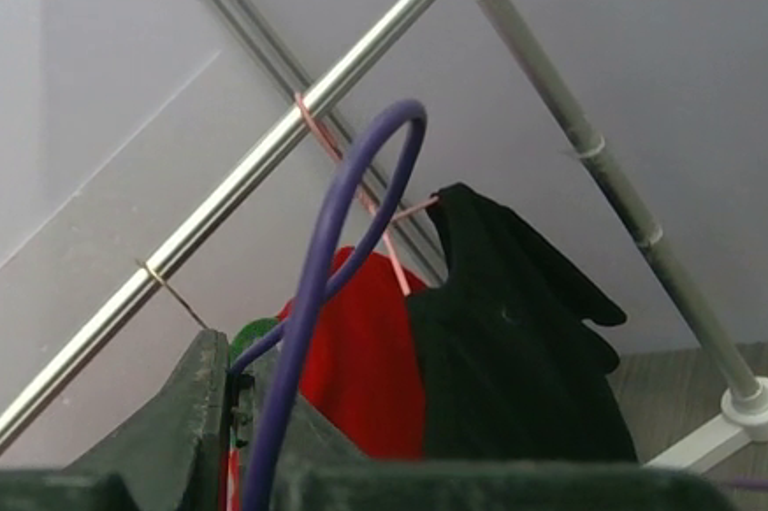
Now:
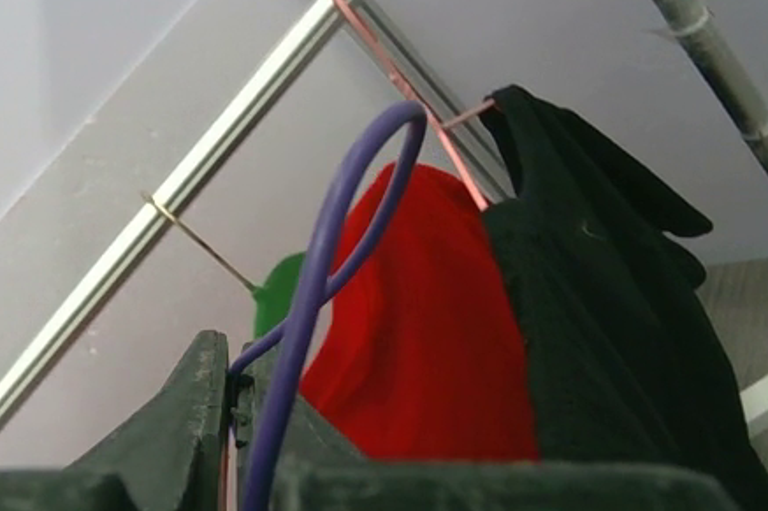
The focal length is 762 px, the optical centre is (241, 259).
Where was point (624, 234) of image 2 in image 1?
[540, 322]
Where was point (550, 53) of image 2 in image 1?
[484, 163]
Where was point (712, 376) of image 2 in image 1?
[616, 451]
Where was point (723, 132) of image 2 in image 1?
[628, 240]
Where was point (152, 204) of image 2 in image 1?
[144, 267]
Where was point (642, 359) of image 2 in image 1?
[550, 428]
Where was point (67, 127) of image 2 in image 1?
[57, 198]
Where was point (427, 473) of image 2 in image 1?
on the gripper
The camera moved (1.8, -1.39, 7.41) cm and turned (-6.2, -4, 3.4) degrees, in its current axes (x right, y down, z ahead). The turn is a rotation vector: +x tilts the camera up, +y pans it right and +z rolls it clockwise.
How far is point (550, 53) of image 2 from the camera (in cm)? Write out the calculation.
In image 1: (484, 163)
Lens distortion: small
Without the rotation = (484, 163) rotated by (6.2, 4, -3.4) degrees = (541, 57)
Shift in x = 541 - 550 = -9 px, too small to triangulate
Depth by eye ≈ 74.7 cm
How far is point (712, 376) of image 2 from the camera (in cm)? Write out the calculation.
In image 1: (616, 451)
Lens distortion: small
Without the rotation = (616, 451) rotated by (6.2, 4, -3.4) degrees = (685, 347)
Shift in y = 347 - 376 = -29 px
Pixels from centre = 347 - 259 = 88 px
Depth = (focal length × move down - pixels from centre × move ahead) / shift = (762 × (-1.39) - 88 × 7.41) / (-29) = (-1059.18 - 652.08) / (-29) = -1711.26 / (-29) = 59.0 cm
